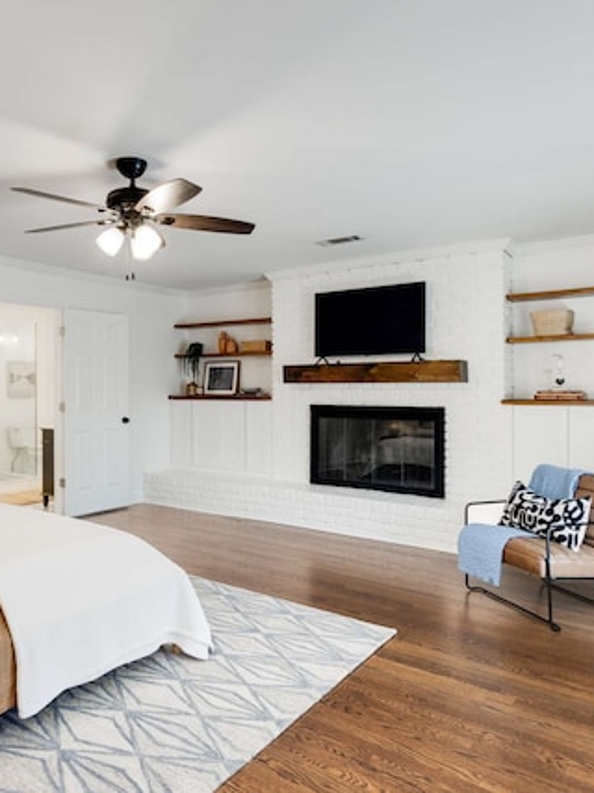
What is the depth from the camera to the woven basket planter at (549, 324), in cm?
458.6
